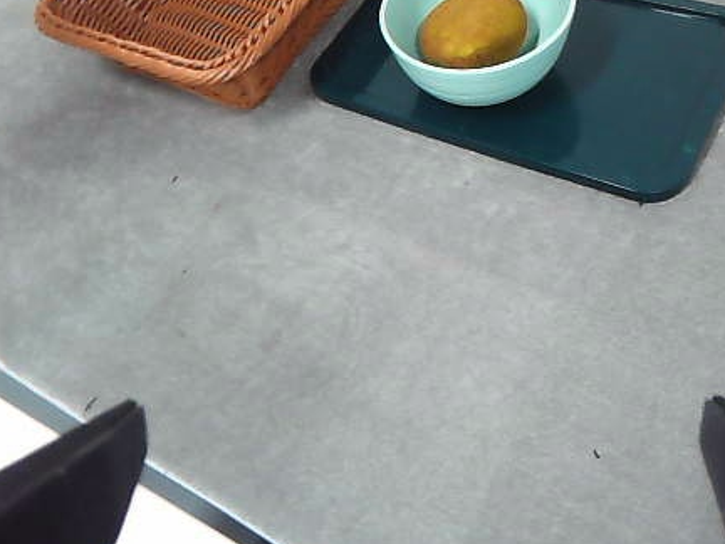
- Is the gripper's aim off the pale teal bowl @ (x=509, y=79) by no more than 4 centimeters? (yes/no)
- no
- Is the gripper's aim off the orange-brown fruit by no more than 3 centimeters? (yes/no)
- no
- Is the orange-brown fruit beyond where the jaws end up after a 30 centimeters advance along their pointing direction? (yes/no)
- yes
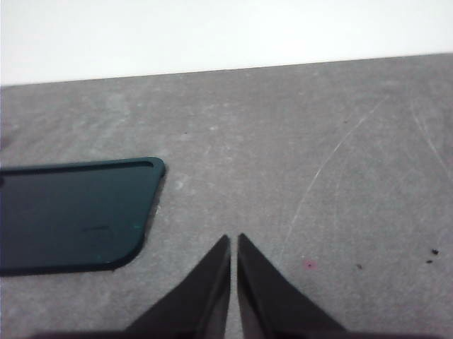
- Is the flat black tray @ (x=71, y=215) beyond where the jaws end up after a 13 centimeters advance along their pointing direction? (yes/no)
- yes
